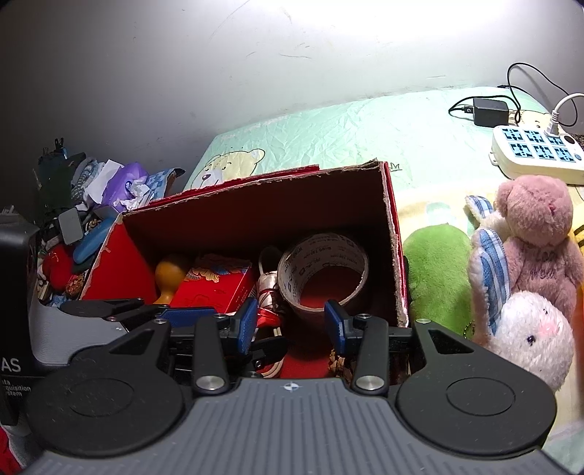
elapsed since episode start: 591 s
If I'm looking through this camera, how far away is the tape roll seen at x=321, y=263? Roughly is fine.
29 centimeters
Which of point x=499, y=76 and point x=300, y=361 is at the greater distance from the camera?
Point x=499, y=76
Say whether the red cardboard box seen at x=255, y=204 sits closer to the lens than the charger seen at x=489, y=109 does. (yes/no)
Yes
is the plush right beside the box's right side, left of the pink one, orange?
No, that plush is green.
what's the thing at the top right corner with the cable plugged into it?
It's a white power strip with blue markings around its outlets.
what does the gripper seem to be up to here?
It looks like it's reaching into an open box, probably to pick something out or put something in.
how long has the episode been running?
It's been running for 591 s.
